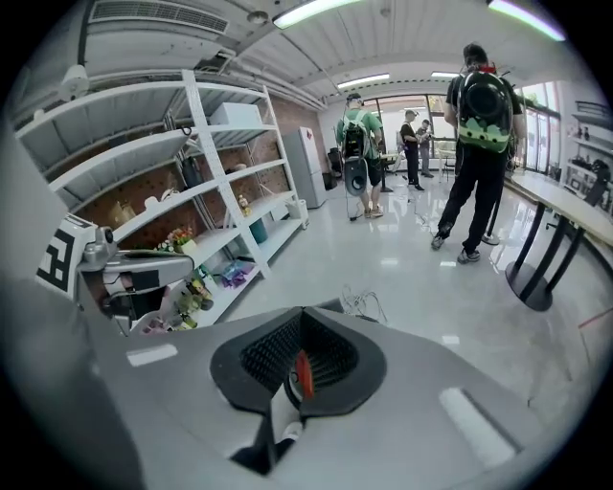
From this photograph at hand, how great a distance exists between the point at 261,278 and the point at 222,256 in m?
0.605

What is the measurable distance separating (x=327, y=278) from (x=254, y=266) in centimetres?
68.9

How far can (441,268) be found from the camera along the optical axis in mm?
929

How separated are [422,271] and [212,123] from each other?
234.5 cm

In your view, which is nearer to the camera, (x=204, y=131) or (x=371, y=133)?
(x=204, y=131)

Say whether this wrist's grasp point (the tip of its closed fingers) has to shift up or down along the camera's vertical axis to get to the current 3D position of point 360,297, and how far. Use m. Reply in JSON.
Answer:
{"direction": "down", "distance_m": 0.340}

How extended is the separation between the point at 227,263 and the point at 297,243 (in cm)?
88.3

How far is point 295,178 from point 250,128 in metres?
1.525

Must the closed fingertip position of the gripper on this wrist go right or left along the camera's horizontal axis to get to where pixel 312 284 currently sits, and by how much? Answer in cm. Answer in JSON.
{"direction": "right", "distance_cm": 6.3}

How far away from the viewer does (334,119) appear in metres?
3.913

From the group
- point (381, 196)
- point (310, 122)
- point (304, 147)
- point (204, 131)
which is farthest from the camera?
point (310, 122)

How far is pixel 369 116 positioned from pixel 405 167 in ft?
12.724

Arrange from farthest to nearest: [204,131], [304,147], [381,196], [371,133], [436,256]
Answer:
[381,196] → [304,147] → [371,133] → [436,256] → [204,131]

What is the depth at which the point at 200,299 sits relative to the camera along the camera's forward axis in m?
1.021

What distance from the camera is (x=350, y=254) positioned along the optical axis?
1420 mm

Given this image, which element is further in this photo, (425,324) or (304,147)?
(304,147)

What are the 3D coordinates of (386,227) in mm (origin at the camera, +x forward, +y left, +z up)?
(1647, -988, 195)

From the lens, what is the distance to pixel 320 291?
112.7cm

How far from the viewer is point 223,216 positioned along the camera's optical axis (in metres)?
1.636

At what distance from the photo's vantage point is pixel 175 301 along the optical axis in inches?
41.49

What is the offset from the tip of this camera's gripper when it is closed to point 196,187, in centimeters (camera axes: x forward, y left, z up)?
(69.3, 72.2, 42.8)

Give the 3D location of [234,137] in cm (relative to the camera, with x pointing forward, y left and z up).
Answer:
(128.2, 78.5, 115.7)

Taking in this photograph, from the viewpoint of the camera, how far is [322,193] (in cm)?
289.8

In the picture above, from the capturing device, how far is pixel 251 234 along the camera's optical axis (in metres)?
1.246

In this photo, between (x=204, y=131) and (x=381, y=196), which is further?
(x=381, y=196)

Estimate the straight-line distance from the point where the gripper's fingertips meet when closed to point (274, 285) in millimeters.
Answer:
1286

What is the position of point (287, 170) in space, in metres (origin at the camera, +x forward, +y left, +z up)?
(1.712, 0.231, 0.914)
